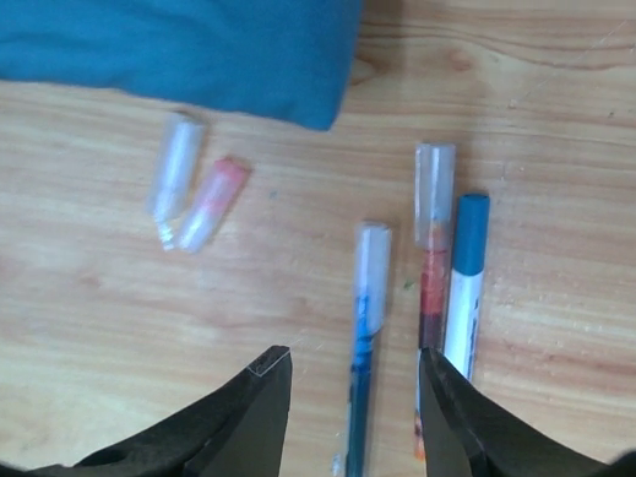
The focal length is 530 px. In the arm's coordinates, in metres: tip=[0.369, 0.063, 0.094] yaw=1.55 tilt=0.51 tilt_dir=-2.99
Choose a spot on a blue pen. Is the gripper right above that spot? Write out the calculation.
Blue pen: pixel (371, 232)
Spot straight below the gripper: (380, 272)
Error right in the picture ≈ -0.003 m
Error up in the picture ≈ 0.017 m
Picture right, in the arm's axes = (cos(yaw), sin(yaw)) = (cos(1.55), sin(1.55)) = (0.021, 1.000)
Picture up, in the arm's axes = (-sin(yaw), cos(yaw)) = (-1.000, 0.021)
Move = error right × picture right + error up × picture up = -0.003 × (0.021, 1.000) + 0.017 × (-1.000, 0.021) = (-0.017, -0.003) m
New position = tip + move = (0.369, 0.063) + (-0.017, -0.003) = (0.352, 0.060) m
Distance to move = √((-0.017)² + (-0.003)²) = 0.017 m
Lined up (within 0.02 m)? 0.017 < 0.02, so yes
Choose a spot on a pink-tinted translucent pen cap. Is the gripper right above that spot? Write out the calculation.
Pink-tinted translucent pen cap: pixel (227, 177)
Spot straight below the gripper: (380, 272)
Error right in the picture ≈ -0.061 m
Error up in the picture ≈ 0.039 m
Picture right, in the arm's axes = (cos(yaw), sin(yaw)) = (cos(1.55), sin(1.55)) = (0.021, 1.000)
Picture up, in the arm's axes = (-sin(yaw), cos(yaw)) = (-1.000, 0.021)
Move = error right × picture right + error up × picture up = -0.061 × (0.021, 1.000) + 0.039 × (-1.000, 0.021) = (-0.040, -0.060) m
New position = tip + move = (0.369, 0.063) + (-0.040, -0.060) = (0.329, 0.003) m
Distance to move = √((-0.040)² + (-0.060)²) = 0.072 m
Lined up (within 0.02 m)? 0.072 ≥ 0.02, so no
